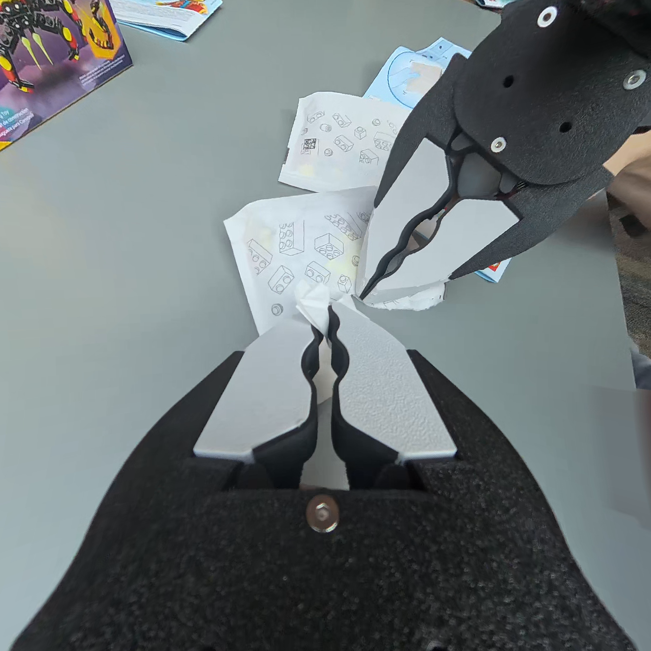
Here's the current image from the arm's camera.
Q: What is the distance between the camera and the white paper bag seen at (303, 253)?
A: Roughly 0.178 m.
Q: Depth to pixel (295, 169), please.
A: Roughly 0.232 m.
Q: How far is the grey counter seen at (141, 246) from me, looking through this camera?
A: Roughly 0.181 m.
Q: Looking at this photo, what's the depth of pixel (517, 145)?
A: Roughly 0.120 m.
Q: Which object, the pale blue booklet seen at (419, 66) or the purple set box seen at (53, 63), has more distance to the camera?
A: The pale blue booklet.
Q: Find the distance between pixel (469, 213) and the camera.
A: Roughly 0.138 m.
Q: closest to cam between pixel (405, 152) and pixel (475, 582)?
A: Pixel (475, 582).
